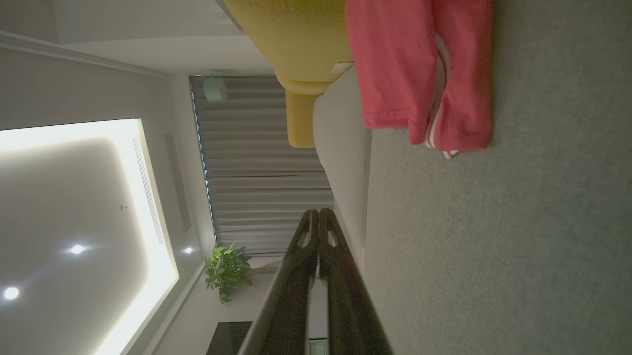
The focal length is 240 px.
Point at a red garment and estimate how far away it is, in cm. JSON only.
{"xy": [393, 26], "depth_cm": 17.3}
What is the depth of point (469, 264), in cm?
16.7
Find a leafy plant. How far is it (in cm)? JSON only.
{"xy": [227, 265], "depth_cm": 346.2}
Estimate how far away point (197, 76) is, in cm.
339.1
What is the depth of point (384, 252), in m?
0.328
